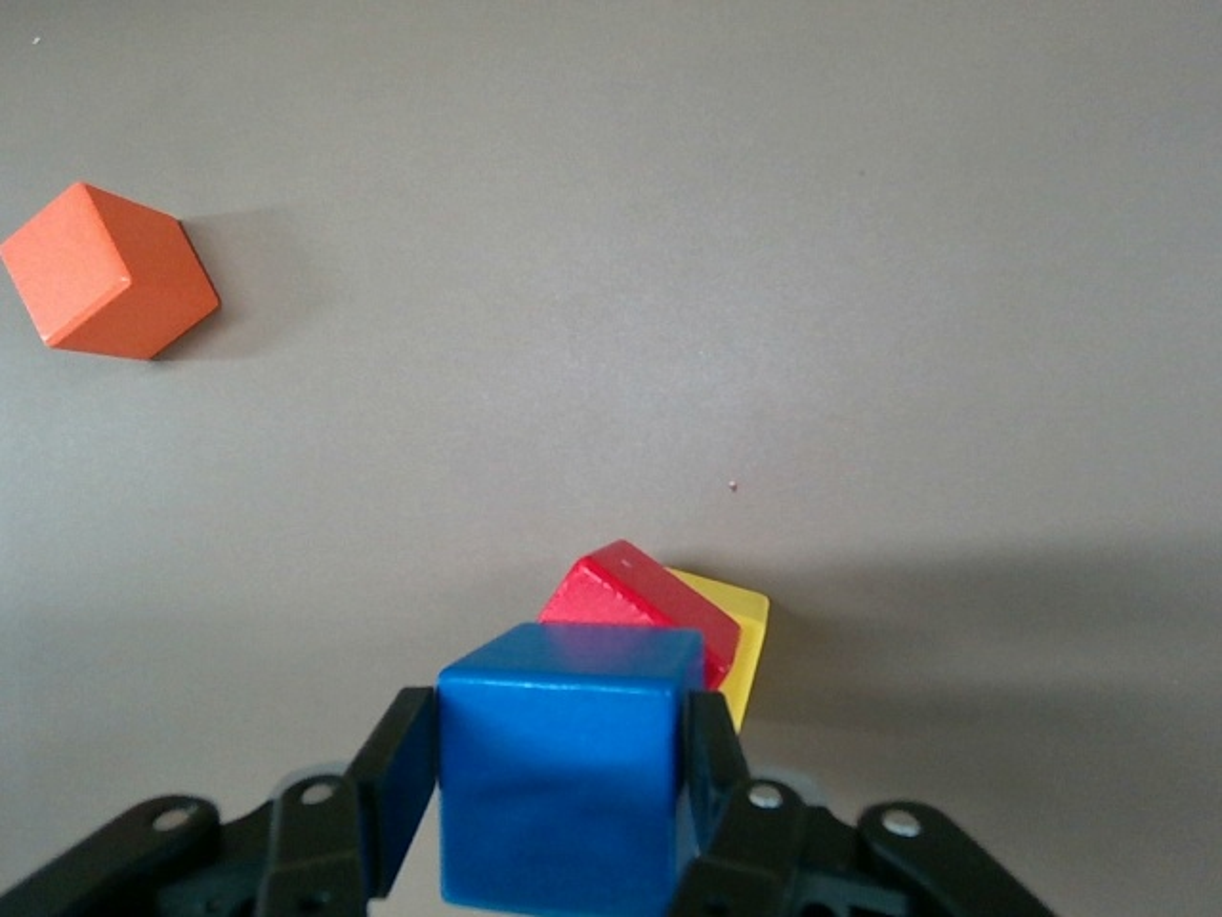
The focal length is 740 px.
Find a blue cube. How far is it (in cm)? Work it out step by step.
Location: (568, 784)
Opposite edges: (439, 767), (678, 773)
Size in the image = sqrt((678 - 439)^2 + (773 - 767)^2) = 239 px
Actual size ≈ 4.6 cm
Depth = focal length * actual size / size in the image = 740 * 4.6 / 239 = 14.2 cm
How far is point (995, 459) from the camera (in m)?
0.261
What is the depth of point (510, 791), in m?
0.140
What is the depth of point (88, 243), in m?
0.289
